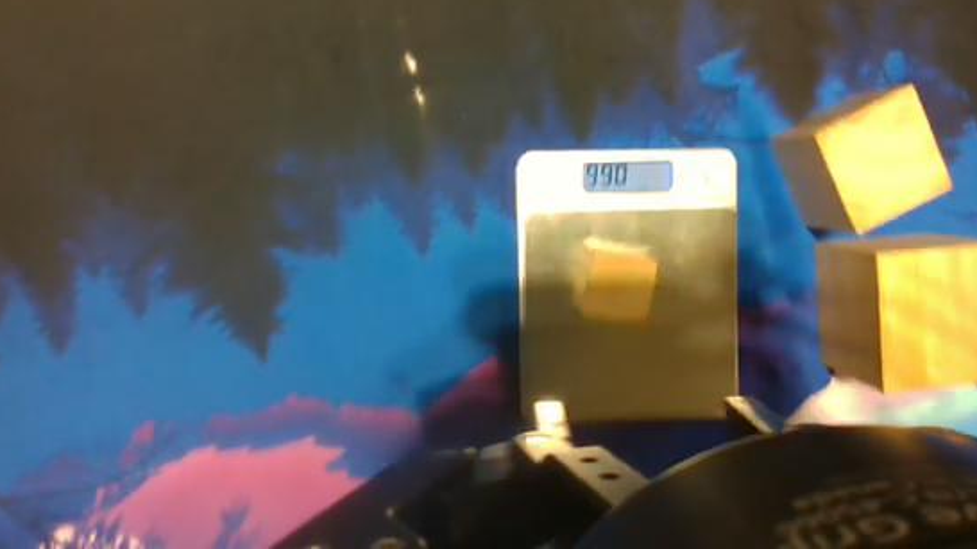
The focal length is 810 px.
1. Do you think the scale @ (627,210) is too wide for the gripper fingers if they open to 5cm?
A) No B) Yes
B
2. Keeping the scale @ (627,210) where it is, which way must the cube @ (858,156) be moved to reach it, right or left?
A) right B) left
B
